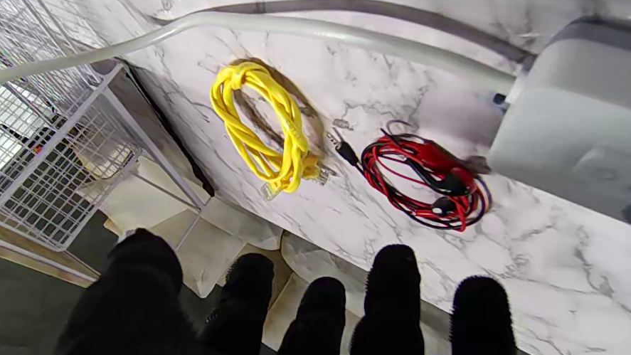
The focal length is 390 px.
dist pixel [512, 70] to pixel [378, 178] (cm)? 12.0
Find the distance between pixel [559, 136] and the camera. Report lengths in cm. 12.6
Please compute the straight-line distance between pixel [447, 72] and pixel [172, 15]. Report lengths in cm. 16.0
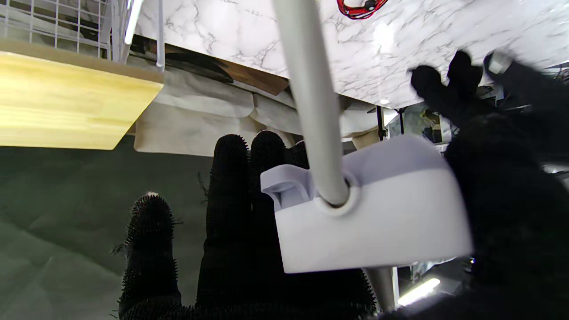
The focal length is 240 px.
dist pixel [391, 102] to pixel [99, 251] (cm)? 90.3
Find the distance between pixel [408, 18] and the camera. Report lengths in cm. 38.0
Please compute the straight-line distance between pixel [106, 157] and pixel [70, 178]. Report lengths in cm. 8.0
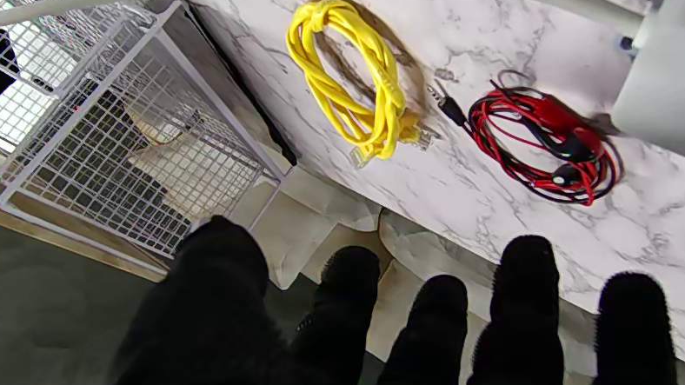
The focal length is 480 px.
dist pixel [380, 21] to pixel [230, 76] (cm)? 22.4
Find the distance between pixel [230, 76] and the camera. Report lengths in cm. 41.3
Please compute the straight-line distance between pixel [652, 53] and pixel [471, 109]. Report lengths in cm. 11.7
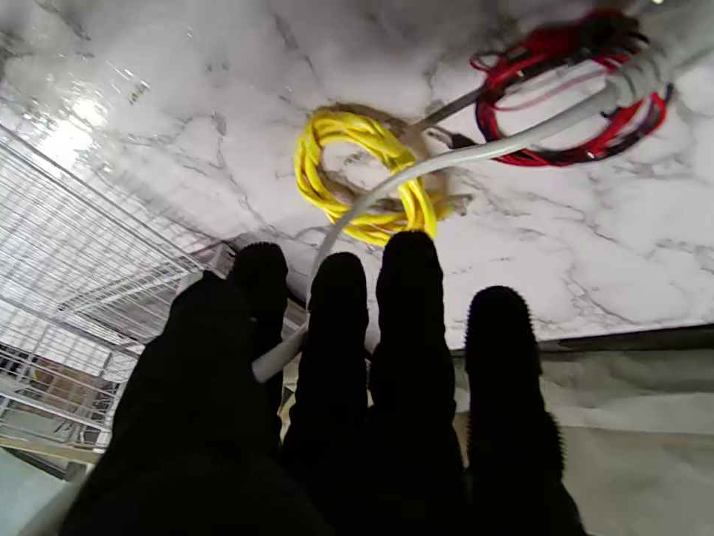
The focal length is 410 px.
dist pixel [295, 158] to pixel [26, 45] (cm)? 15.3
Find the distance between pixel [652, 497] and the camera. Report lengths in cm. 51.9
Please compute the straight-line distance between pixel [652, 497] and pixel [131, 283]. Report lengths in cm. 67.8
